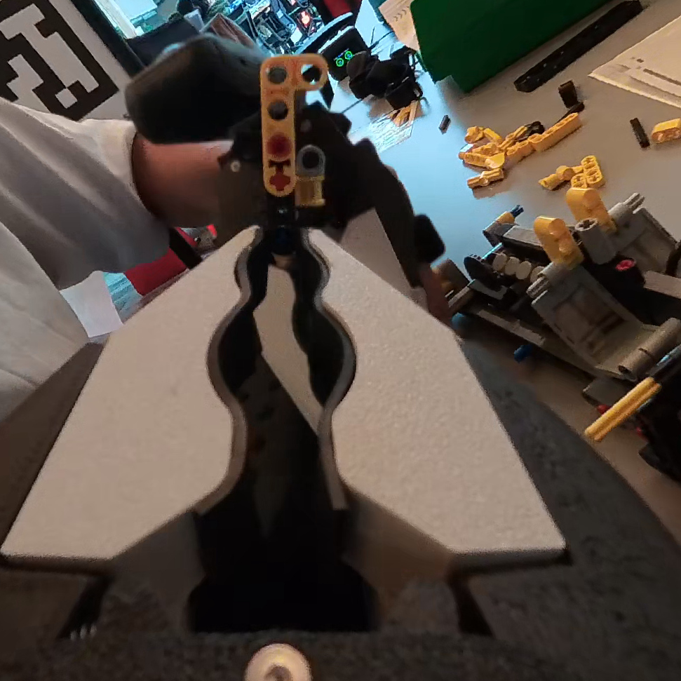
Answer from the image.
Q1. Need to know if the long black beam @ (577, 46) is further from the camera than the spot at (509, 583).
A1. yes

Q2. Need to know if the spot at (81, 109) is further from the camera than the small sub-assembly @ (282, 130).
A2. yes

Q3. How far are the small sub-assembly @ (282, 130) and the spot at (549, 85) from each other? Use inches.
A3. The Euclidean distance from the small sub-assembly @ (282, 130) to the spot at (549, 85) measures 15.7in.

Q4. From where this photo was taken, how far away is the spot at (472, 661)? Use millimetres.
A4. The range from the camera to the spot at (472, 661) is 55mm.

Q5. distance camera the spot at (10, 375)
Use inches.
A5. The spot at (10, 375) lies at roughly 12.5in from the camera.

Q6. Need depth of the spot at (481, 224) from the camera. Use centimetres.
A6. The spot at (481, 224) sits 35.8cm from the camera.

